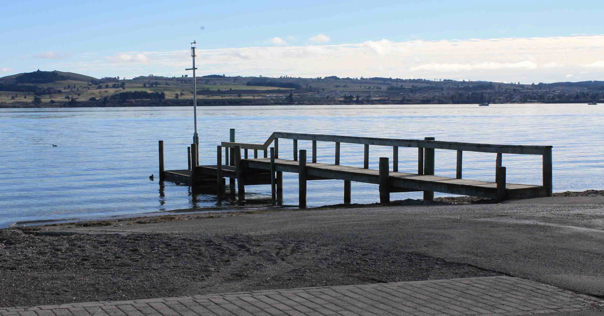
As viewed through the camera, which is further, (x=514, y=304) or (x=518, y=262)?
(x=518, y=262)

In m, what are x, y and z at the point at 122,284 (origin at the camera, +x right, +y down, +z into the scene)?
(-1.88, 1.33, 7.20)

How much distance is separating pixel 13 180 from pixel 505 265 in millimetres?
25868

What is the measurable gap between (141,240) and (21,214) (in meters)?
12.0

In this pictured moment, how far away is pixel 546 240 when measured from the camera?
911 centimetres

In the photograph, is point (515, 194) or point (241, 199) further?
point (241, 199)

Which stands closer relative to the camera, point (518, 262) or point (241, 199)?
point (518, 262)

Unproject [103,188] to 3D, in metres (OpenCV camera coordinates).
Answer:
(-7.67, 1.18, 26.59)

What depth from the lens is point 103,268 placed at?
8.02 meters

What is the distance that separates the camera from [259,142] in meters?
52.6

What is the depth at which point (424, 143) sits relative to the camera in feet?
56.3

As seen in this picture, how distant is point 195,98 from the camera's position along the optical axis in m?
29.8

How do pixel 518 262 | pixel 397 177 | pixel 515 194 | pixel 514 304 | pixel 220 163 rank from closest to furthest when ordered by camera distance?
pixel 514 304
pixel 518 262
pixel 515 194
pixel 397 177
pixel 220 163

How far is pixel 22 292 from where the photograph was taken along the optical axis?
6.89 m

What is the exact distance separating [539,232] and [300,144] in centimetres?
4271

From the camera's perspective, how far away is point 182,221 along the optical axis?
1308cm

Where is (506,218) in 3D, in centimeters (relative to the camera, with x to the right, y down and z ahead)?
(331, 98, 1110)

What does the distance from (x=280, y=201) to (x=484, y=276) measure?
1548cm

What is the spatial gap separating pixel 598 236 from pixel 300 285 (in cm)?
459

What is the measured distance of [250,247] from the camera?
29.8 ft

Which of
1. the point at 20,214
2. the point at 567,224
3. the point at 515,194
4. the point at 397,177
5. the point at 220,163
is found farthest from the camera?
the point at 220,163

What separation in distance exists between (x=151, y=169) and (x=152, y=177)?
4.80m

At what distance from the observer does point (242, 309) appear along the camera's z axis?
6.16 metres
